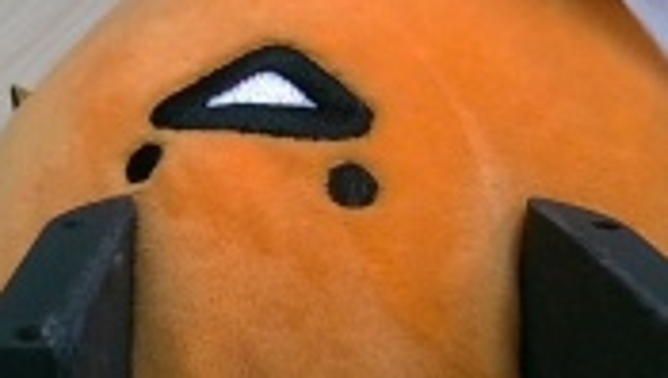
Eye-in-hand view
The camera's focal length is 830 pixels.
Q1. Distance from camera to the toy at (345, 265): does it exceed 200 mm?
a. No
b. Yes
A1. a

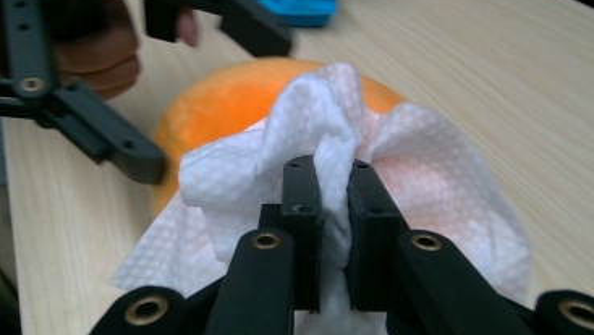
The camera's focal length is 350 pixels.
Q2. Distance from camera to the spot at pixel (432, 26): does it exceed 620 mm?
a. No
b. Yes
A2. a

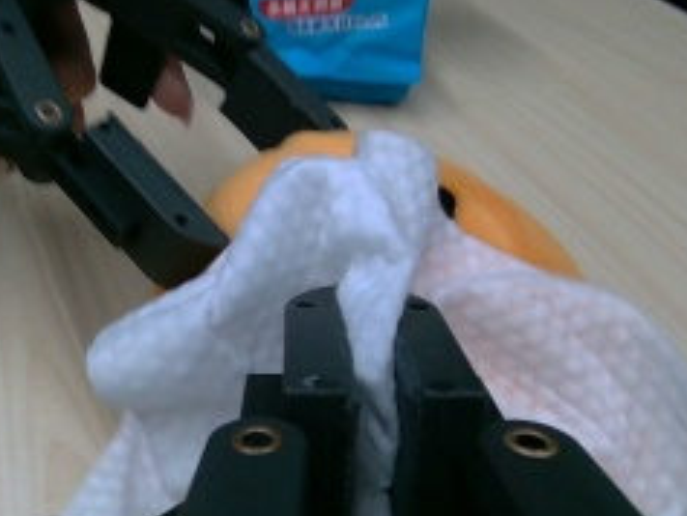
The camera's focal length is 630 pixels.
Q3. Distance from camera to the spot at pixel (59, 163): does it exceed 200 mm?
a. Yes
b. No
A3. b

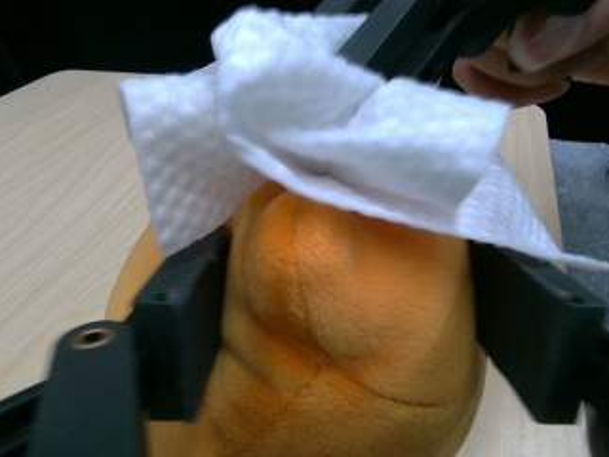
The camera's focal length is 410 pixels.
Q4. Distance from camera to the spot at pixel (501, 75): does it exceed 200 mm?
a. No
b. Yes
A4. a

